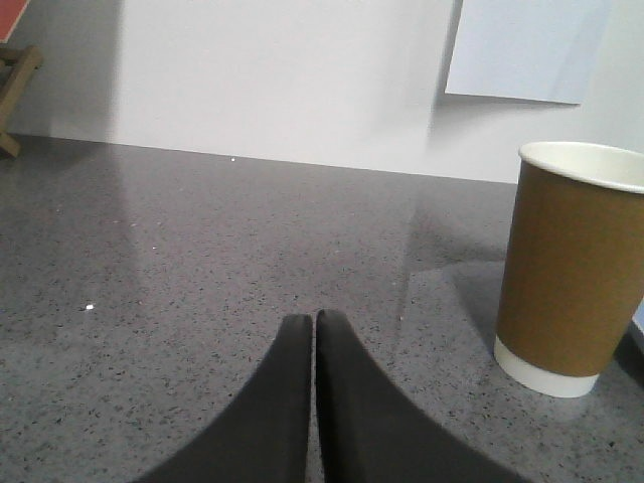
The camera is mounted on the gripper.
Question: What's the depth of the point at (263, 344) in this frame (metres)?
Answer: 0.291 metres.

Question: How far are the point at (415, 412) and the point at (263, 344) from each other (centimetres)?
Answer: 22.3 centimetres.

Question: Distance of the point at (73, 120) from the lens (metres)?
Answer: 0.703 metres.

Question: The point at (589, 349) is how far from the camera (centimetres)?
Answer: 26.3 centimetres.

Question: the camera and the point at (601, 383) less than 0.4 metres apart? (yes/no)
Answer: Yes.

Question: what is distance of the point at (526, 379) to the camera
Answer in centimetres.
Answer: 27.3 centimetres.

